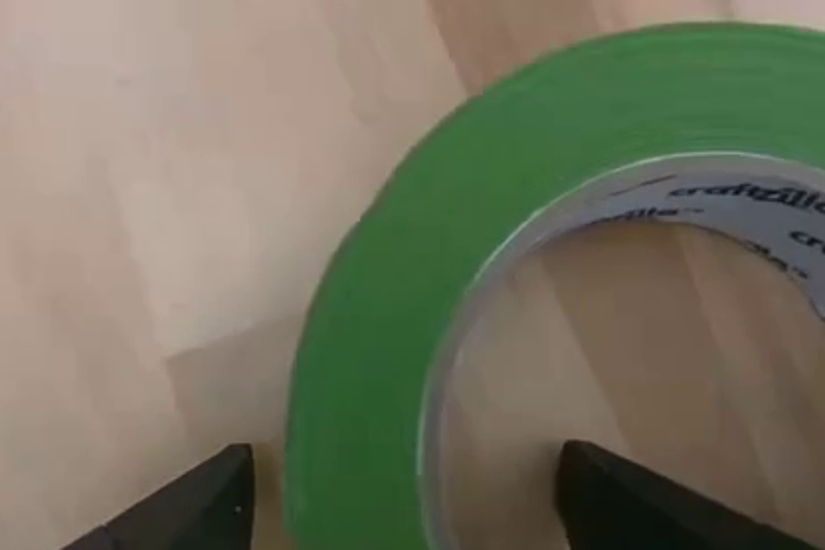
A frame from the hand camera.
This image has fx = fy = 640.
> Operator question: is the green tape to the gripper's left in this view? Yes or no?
No.
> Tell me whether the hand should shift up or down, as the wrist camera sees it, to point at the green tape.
For pointing at the green tape, the required shift in the wrist image is up.
